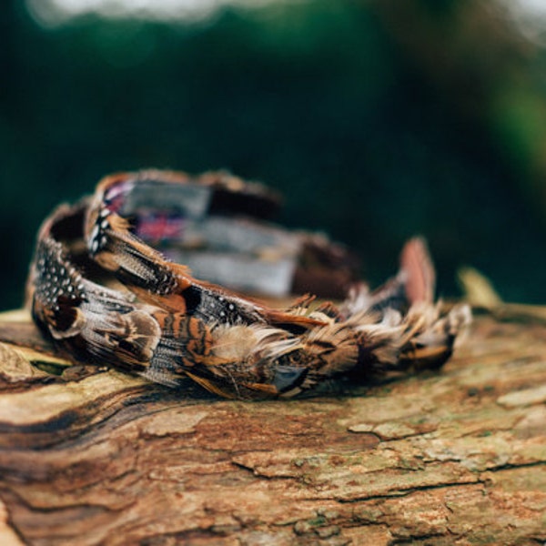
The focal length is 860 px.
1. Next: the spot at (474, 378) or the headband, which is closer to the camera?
the headband
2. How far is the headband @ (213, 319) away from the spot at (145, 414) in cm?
approx. 4.4 cm
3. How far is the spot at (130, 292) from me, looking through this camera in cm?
approx. 34.2 cm
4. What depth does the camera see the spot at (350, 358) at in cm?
approx. 34.8 cm
